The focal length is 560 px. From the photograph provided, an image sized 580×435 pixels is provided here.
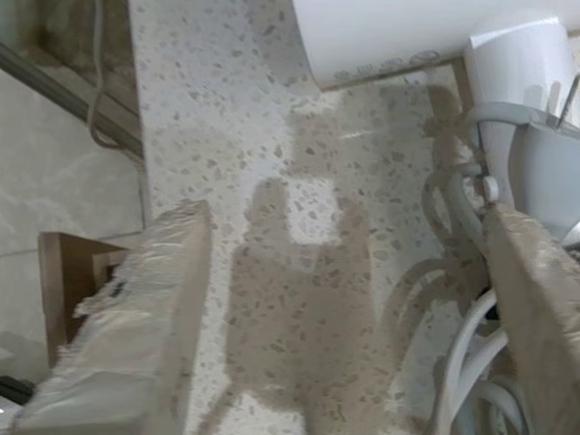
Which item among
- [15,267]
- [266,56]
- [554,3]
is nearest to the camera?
[554,3]

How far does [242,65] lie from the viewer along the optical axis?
0.288 m

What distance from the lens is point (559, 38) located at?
212mm

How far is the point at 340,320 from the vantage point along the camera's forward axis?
25.4 cm

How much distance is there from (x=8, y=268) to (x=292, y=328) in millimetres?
1140

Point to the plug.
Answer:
(562, 169)

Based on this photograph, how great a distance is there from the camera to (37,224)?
121.7 cm

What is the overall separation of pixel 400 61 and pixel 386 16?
0.076 feet

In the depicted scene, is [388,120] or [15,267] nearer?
[388,120]

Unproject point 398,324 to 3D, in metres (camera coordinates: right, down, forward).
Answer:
(0.049, 0.048, 0.249)

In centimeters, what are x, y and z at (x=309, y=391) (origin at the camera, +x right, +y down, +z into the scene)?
(0.9, 7.9, 25.1)

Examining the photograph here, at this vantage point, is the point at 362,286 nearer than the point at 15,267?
Yes

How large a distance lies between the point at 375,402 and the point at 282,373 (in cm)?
4.4

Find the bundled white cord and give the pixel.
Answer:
(442, 412)

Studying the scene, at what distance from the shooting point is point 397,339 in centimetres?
24.8

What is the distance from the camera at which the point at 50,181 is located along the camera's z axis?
1.233 meters

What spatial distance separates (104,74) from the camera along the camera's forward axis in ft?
1.681

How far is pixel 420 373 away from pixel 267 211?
0.336 feet

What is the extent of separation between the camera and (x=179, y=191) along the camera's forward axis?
0.278 metres
